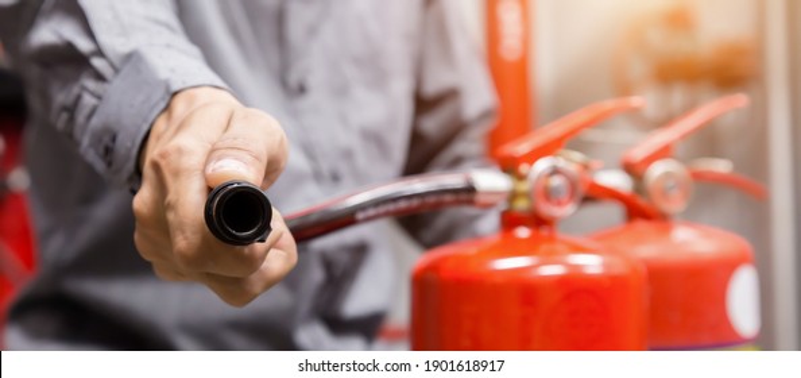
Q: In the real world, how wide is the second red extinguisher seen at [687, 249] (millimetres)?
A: Close to 161 millimeters.
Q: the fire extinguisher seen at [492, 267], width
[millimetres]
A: 135 millimeters, roughly.
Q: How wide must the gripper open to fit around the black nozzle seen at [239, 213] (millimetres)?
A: That'd be about 34 millimeters.
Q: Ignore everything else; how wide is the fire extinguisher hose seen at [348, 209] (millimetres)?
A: That'd be about 19 millimeters.
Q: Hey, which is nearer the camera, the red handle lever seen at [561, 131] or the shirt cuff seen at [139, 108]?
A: Pretty sure it's the shirt cuff.
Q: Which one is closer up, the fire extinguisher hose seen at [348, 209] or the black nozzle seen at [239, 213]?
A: It's the black nozzle.
